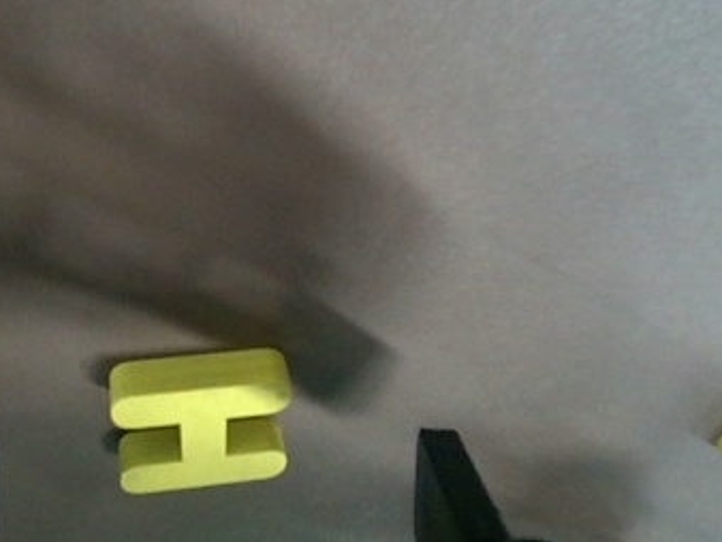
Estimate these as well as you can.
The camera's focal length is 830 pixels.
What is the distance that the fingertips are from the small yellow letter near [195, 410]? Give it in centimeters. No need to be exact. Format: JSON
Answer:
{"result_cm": 3}
